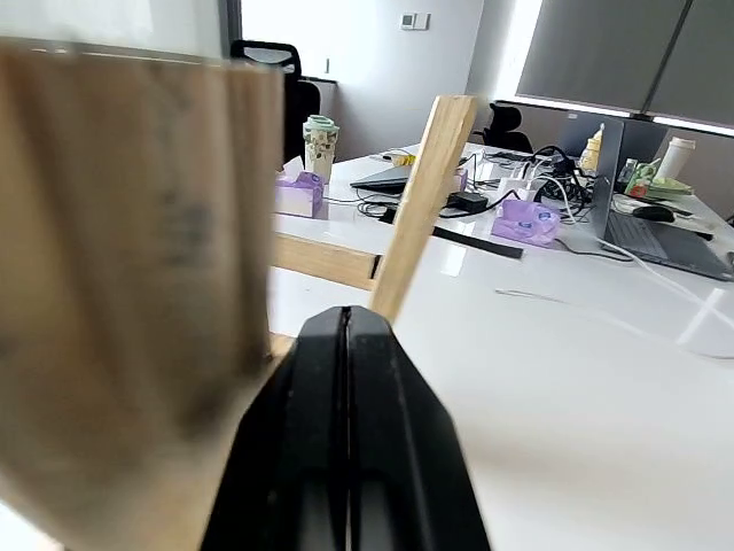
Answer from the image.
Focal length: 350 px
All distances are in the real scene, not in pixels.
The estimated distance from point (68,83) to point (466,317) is 447 mm.
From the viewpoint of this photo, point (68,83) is 65 mm away.
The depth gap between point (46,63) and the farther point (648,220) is 874 mm.
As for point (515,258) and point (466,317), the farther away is point (515,258).
